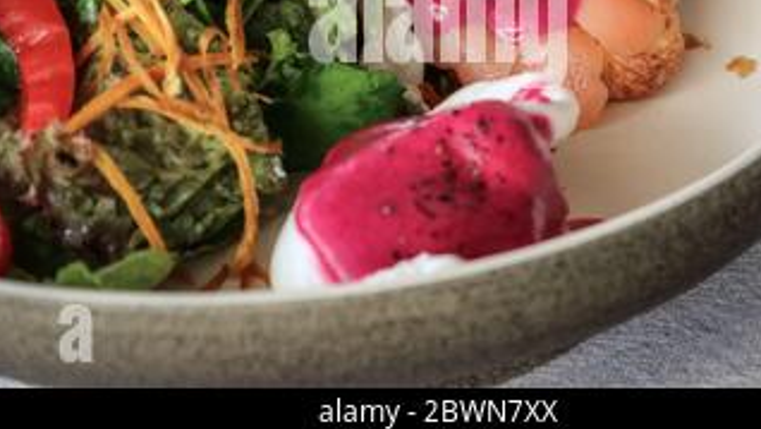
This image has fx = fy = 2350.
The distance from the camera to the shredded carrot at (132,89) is 0.607 m.
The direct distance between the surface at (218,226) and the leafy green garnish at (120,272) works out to 0.043 m.
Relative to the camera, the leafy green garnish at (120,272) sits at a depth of 0.578 m.
